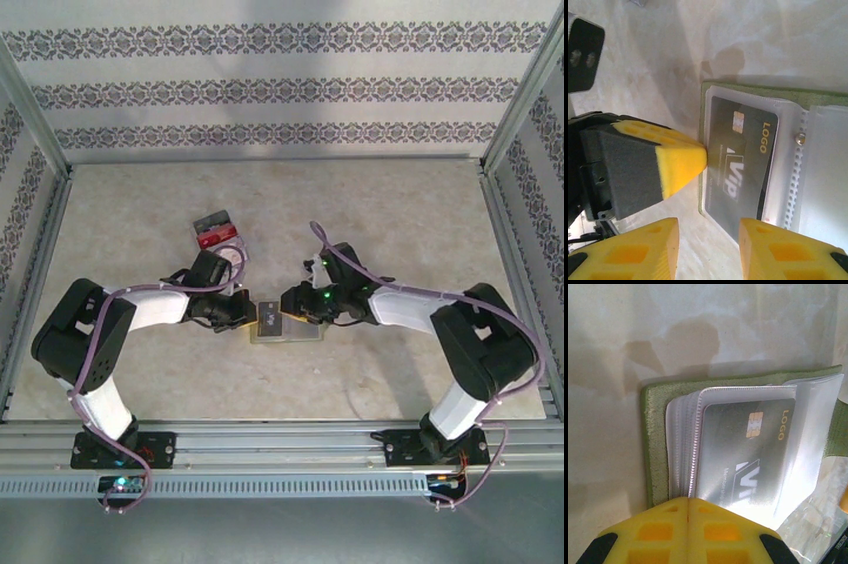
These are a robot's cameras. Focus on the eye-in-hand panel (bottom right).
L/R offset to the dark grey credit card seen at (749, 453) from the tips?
Right: 0.027m.
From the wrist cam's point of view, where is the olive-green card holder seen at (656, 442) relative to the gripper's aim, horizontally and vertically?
Left: 0.011m, up: 0.031m.
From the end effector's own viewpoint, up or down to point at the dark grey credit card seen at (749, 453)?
Up.
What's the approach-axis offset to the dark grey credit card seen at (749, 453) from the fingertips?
About 0.017m.
